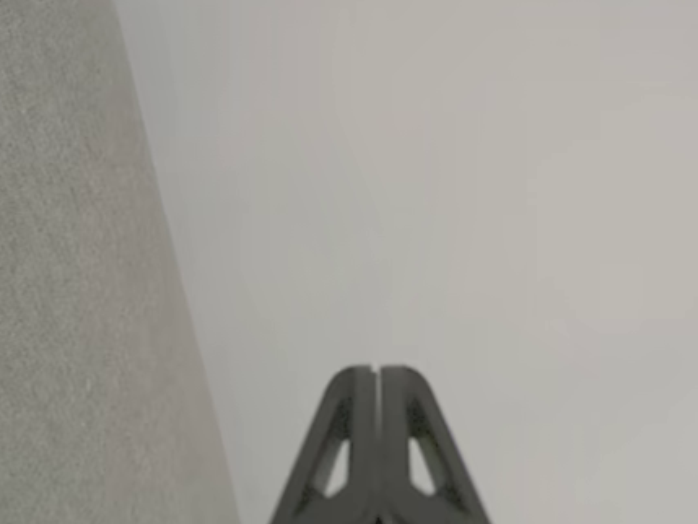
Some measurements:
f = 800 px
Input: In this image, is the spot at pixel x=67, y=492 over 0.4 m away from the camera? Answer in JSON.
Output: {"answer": false}
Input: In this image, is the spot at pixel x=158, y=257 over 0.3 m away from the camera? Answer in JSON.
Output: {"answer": true}
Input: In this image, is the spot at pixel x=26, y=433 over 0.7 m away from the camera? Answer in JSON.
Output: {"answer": false}
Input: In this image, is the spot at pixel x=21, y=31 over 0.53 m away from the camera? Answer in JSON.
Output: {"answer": false}
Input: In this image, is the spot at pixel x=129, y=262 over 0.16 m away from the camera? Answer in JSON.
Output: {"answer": true}
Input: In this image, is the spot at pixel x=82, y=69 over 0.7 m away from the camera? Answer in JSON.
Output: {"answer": false}
